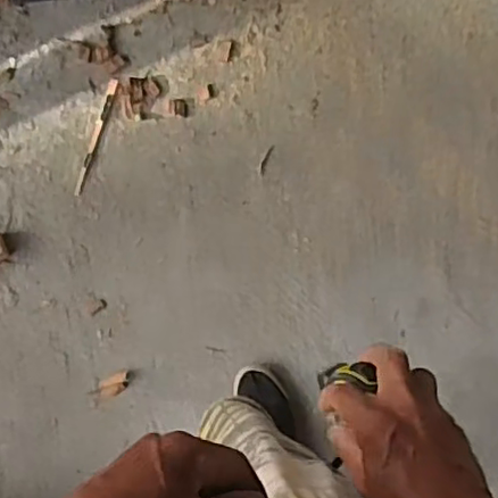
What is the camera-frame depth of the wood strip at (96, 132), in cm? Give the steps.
Edge pixels: (116, 79), (75, 196)
Physical span across the line of sight ≈ 24.0 cm
Apparent span = √((116 - 75)² + (196 - 79)²) = 124 px
Focal length ≈ 710 px
Distance = focal length × physical span / apparent span = 710 × 24.0 / 124 = 137.4 cm
